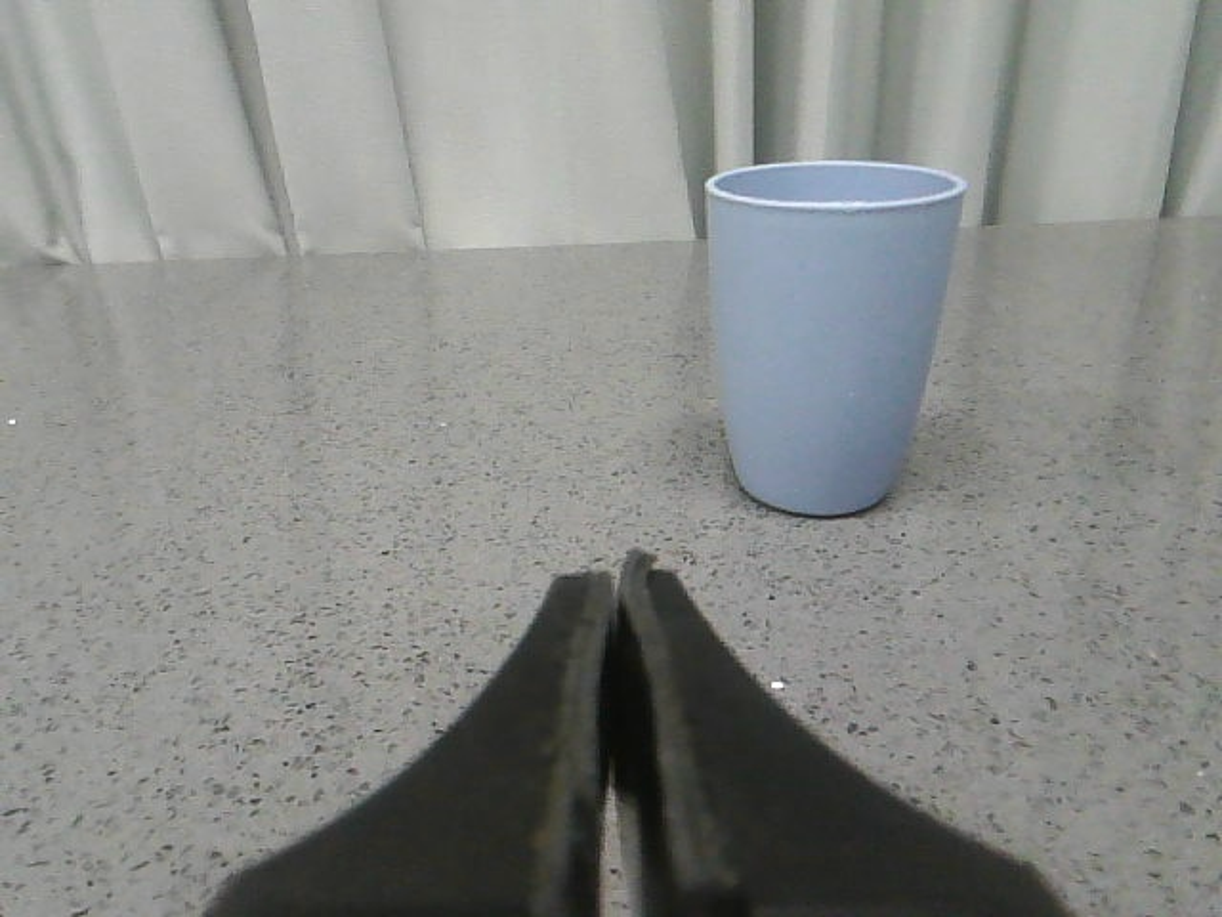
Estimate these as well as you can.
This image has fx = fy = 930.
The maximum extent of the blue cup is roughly 4.7 inches.
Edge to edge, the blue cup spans 2.6 inches.
